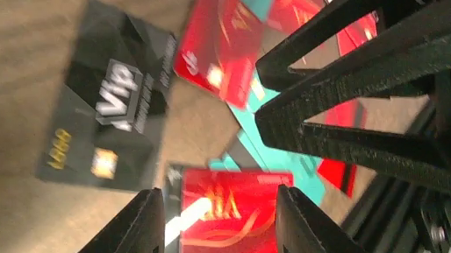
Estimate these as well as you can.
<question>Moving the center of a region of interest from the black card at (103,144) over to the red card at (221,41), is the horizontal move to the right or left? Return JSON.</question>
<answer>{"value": "right"}</answer>
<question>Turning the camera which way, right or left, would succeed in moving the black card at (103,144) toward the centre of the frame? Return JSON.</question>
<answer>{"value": "left"}</answer>
